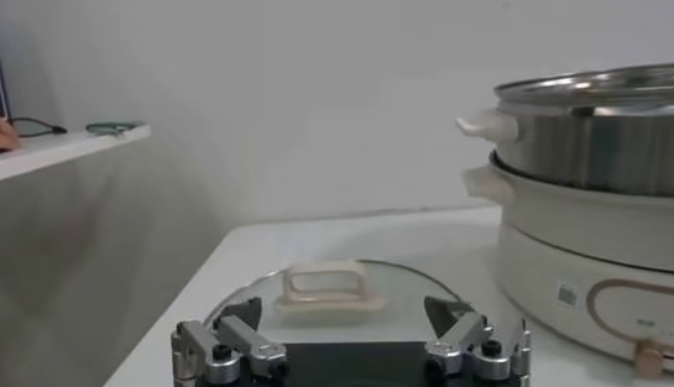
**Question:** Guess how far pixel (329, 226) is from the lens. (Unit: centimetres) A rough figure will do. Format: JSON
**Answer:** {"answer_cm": 71}

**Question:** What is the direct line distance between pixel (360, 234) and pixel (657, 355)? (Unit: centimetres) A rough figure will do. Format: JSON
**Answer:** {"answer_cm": 42}

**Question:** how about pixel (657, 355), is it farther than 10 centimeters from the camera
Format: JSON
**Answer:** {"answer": true}

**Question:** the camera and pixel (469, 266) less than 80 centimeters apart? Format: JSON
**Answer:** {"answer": true}

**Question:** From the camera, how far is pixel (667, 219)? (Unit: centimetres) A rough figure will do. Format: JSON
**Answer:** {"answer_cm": 28}

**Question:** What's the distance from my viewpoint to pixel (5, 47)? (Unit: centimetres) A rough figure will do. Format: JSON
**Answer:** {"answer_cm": 70}

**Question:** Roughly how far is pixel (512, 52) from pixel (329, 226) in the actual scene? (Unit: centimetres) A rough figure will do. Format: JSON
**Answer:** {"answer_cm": 41}

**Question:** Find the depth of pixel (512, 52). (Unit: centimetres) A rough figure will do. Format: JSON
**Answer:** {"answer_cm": 66}

